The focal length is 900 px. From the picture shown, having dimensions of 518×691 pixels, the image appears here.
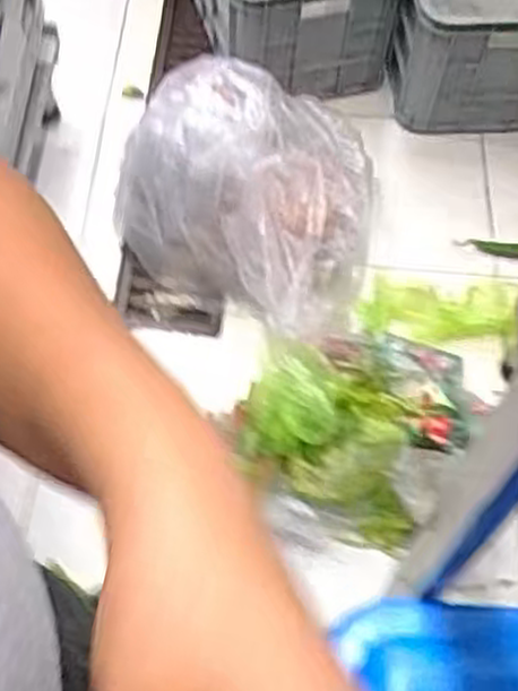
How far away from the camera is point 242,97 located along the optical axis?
165.4cm

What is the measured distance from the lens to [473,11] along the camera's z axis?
181.0 centimetres

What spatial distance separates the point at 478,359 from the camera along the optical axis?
1.552 meters

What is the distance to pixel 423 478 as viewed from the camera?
4.687ft

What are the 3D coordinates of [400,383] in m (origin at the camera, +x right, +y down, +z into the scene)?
(0.242, 0.064, 1.547)

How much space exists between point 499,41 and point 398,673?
1.478 metres

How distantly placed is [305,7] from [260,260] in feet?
1.775

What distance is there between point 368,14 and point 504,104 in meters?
0.378

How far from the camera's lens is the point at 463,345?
1.608m

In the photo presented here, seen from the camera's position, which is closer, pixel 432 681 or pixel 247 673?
pixel 247 673

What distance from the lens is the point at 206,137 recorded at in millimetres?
1600

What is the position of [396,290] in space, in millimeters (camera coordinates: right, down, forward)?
(259, -106, 1701)

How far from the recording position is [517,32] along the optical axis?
1.724 meters

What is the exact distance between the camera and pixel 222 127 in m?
1.633

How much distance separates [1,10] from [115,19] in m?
0.524

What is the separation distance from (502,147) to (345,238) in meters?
0.579

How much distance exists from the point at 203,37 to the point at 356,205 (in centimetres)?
60.6

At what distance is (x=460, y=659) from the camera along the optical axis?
58.4cm

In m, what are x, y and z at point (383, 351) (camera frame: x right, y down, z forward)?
(0.215, 0.008, 1.559)
